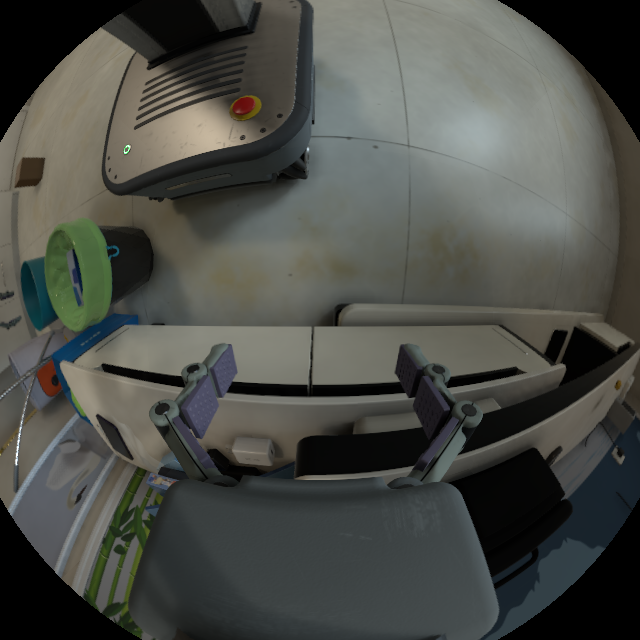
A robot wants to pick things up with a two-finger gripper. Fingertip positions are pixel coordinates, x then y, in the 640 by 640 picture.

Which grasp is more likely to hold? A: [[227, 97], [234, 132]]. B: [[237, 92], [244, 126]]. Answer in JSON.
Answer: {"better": "B", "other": "slips"}

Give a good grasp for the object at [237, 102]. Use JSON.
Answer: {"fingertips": [[236, 129], [251, 88]]}

